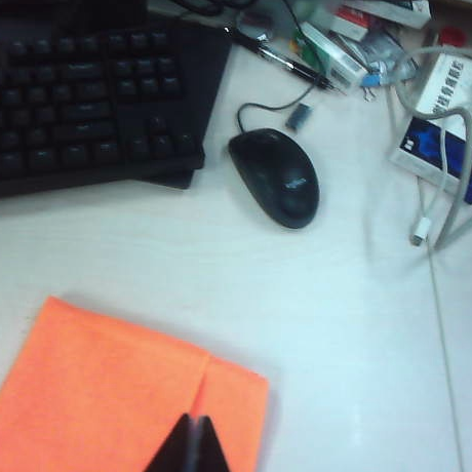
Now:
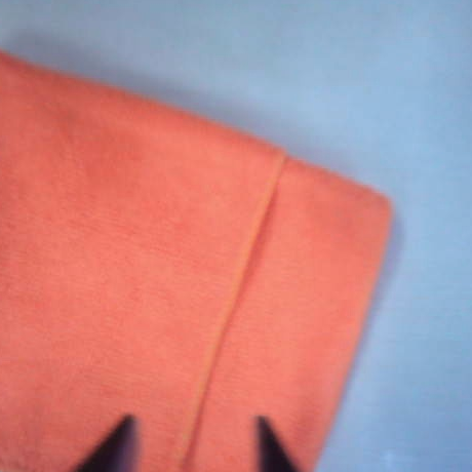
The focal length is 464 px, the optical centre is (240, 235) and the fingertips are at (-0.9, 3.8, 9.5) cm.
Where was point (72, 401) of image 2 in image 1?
out of view
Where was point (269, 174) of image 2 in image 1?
[201, 366]
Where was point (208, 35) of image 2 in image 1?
[172, 293]
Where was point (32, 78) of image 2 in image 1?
[78, 315]
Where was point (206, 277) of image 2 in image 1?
[163, 428]
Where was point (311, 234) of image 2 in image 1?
[225, 401]
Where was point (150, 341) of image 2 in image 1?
out of view
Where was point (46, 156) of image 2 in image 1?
[80, 356]
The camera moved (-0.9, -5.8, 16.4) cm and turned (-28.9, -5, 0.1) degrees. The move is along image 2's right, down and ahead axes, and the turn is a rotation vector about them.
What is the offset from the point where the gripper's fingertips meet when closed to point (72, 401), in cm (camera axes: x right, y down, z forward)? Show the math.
In image 1: out of view, so can't triangulate
Depth ≈ 18.8 cm
Right of the camera = (x − centre x) × depth ÷ focal length = (72 − 240) × 18.8 ÷ 464 = -6.8 cm
Down from the camera = (y − centre y) × depth ÷ focal length = (401 − 235) × 18.8 ÷ 464 = 6.7 cm
Offset = (right, down, depth) − fingertips = (-6.8, 6.7, 18.8) − (-0.9, 3.8, 9.5) = (-5.9, 2.9, 9.3) cm
Is that point where the fingertips would close? no
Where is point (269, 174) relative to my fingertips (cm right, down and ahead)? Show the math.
In image 1: (201, 366)
Lens distortion: small
Corrected for the turn = (201, 366) rotated by (28.9, 5, -0.1) degrees = (243, 127)
Disparity in y = 127 − 174 = -47 px
Pixels from centre = 127 − 235 = -108 px
Depth = (focal length × move down − pixels from centre × move ahead) ÷ disparity = (464 × (-5.8) − (-108) × 16.4) ÷ (-47) = (-2691.2 − (-1771.2)) ÷ (-47) = -920 ÷ (-47) = 19.6 cm
Right of the camera = (x − centre x) × depth ÷ focal length = (269 − 240) × 19.6 ÷ 464 = 1.2 cm
Down from the camera = (y − centre y) × depth ÷ focal length = (174 − 235) × 19.6 ÷ 464 = -2.6 cm
Offset = (right, down, depth) − fingertips = (1.2, -2.6, 19.6) − (-0.9, 3.8, 9.5) = (2.1, -6.4, 10.1) cm
Is that point where the fingertips would close? no
